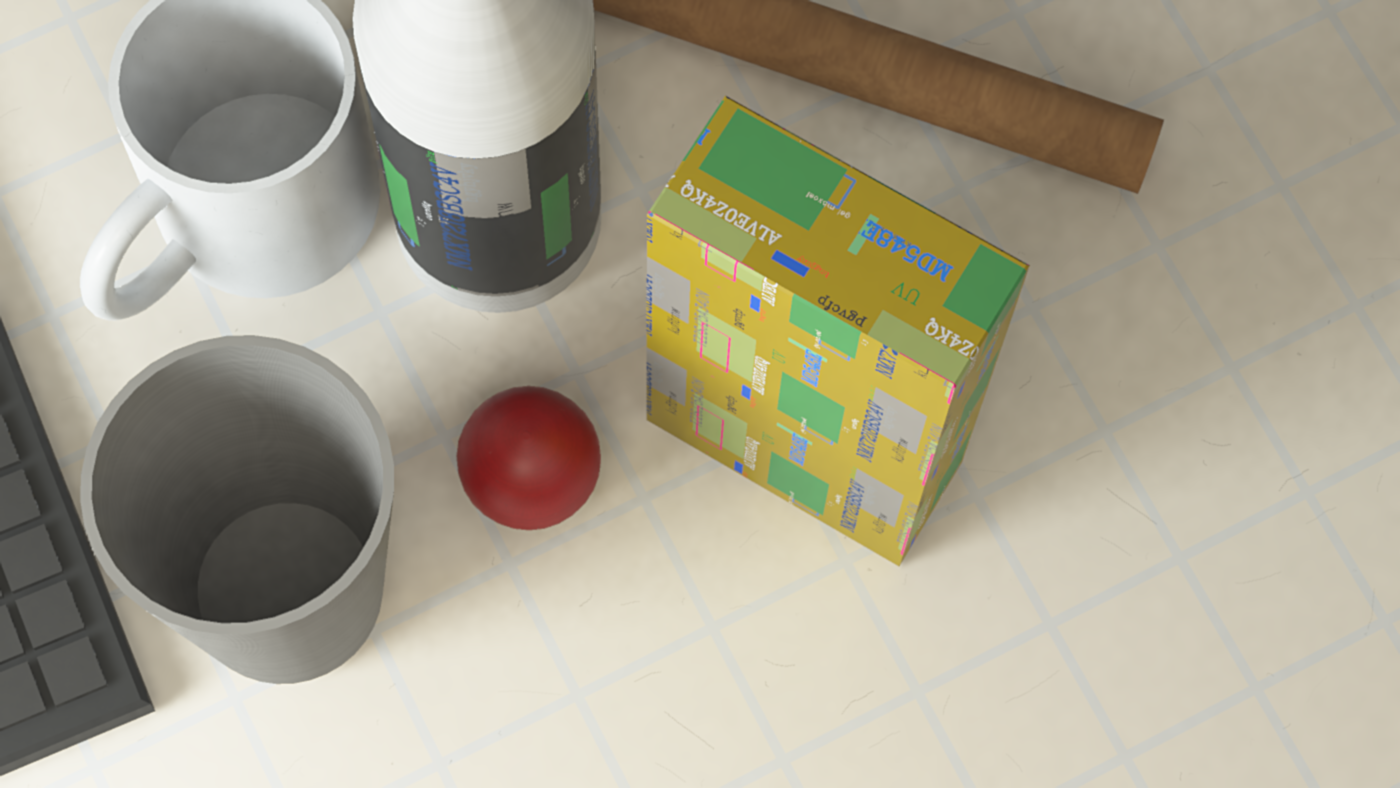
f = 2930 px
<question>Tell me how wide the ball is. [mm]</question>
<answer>Approximately 43 millimetres</answer>
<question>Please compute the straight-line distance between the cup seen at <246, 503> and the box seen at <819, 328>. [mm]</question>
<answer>Approximately 224 millimetres</answer>
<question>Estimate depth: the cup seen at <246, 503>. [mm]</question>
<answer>Approximately 895 millimetres</answer>
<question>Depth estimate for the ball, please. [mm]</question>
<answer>Approximately 867 millimetres</answer>
